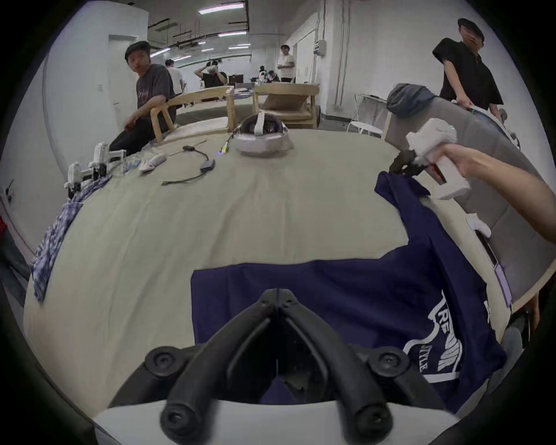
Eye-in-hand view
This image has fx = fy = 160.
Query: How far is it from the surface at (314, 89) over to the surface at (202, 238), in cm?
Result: 138.0 centimetres or so.
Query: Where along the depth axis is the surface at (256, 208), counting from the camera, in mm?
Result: The surface at (256, 208) sits about 330 millimetres away.
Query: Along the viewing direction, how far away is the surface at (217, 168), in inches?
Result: It's roughly 17.6 inches from the lens.
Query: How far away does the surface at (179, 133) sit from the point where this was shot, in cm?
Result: Approximately 88.8 centimetres.
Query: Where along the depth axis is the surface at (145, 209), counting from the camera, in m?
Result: 0.325 metres, roughly.
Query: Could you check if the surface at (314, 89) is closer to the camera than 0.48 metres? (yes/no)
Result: no
